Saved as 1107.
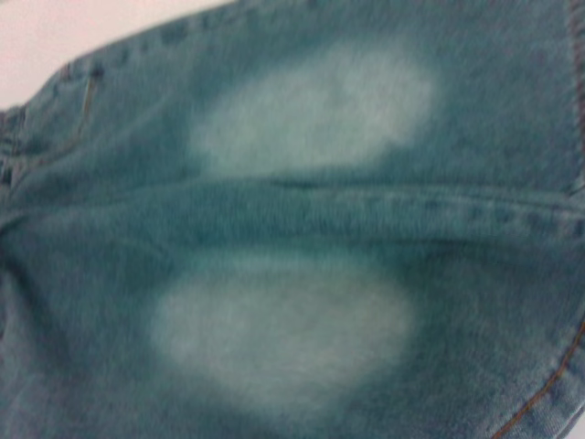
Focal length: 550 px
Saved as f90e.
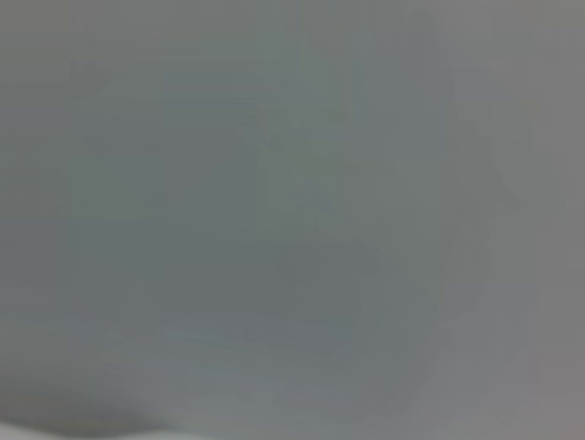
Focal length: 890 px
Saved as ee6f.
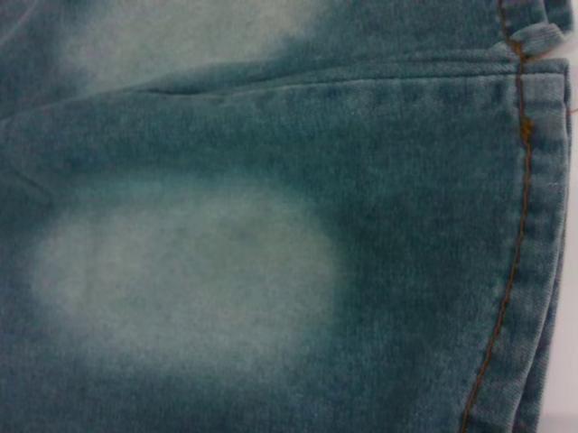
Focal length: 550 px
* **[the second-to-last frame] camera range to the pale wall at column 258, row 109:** 36.0 centimeters
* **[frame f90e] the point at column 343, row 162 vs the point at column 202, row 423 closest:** the point at column 343, row 162
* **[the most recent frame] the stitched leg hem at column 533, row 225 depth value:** 19.9 centimeters
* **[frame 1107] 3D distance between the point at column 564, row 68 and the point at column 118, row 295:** 28.4 centimeters
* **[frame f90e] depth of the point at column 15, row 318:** 42.6 centimeters
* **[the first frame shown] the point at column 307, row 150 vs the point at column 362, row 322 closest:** the point at column 362, row 322
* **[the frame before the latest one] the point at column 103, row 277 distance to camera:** 40.7 centimeters
